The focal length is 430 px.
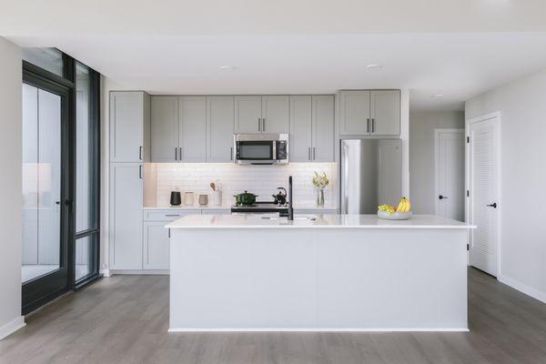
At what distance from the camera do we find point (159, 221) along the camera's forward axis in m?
5.64

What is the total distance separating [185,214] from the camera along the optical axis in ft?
18.5

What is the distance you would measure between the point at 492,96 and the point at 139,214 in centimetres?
484

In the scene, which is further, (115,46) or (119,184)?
(119,184)

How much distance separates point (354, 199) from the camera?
17.6 ft

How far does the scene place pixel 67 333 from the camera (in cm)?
351

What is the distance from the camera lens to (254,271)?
11.9ft

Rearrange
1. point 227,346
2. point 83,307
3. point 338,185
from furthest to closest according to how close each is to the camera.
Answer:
1. point 338,185
2. point 83,307
3. point 227,346

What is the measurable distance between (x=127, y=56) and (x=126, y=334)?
251 cm

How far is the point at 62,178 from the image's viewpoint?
4543 mm

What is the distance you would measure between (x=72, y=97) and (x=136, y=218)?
5.67ft

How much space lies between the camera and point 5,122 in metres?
3.41

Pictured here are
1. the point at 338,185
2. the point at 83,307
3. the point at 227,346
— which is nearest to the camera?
the point at 227,346

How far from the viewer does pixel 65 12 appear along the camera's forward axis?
341 centimetres

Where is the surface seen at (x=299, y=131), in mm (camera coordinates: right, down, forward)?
(367, -690, 5852)

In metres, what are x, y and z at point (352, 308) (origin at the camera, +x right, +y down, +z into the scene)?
(0.67, 1.06, 3.60)

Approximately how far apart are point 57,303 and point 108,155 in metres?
2.02

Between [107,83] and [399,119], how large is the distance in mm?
3823

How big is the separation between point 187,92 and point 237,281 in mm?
3061

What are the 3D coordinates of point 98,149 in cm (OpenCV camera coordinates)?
(-224, -42, 552)

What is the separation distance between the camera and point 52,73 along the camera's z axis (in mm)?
4320

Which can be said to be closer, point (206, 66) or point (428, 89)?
point (206, 66)

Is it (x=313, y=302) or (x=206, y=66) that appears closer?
(x=313, y=302)
